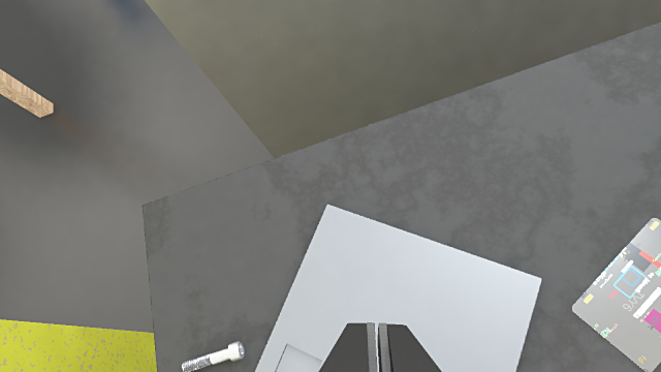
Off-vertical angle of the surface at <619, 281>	90°
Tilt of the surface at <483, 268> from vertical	90°
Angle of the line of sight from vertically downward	25°
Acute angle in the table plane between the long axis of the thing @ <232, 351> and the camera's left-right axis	16°
